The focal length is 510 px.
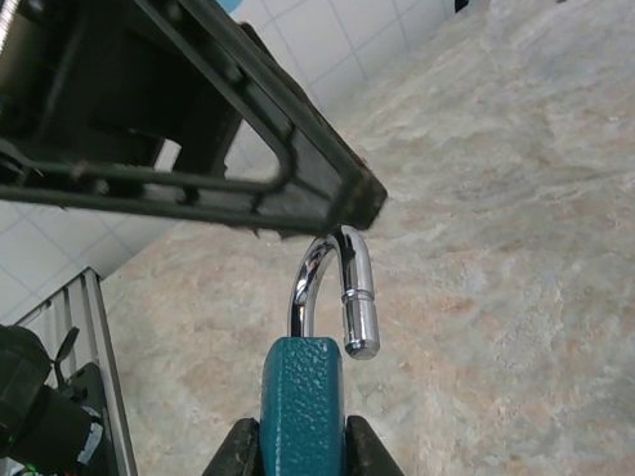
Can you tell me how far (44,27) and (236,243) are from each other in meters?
0.481

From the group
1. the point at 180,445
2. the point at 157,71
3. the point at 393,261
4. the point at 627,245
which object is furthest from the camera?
the point at 393,261

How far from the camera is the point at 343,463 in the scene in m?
0.074

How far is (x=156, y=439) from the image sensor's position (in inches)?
16.10

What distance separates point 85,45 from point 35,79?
0.48 inches

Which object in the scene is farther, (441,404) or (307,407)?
(441,404)

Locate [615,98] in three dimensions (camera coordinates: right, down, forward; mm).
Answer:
(261, -122, 459)

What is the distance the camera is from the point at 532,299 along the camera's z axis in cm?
34.9

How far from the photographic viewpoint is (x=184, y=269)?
23.00 inches

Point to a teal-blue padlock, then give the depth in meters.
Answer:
(302, 416), 0.077 meters

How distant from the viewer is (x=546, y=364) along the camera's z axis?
31.1cm

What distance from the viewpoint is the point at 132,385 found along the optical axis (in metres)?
0.474

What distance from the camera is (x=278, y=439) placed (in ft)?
0.247

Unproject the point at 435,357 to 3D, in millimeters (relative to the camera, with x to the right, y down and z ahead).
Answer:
(81, 82, 349)

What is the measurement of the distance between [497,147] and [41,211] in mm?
554

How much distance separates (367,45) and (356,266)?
2.387 feet

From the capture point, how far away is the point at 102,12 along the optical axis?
3.90 inches

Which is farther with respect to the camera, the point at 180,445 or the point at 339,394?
the point at 180,445
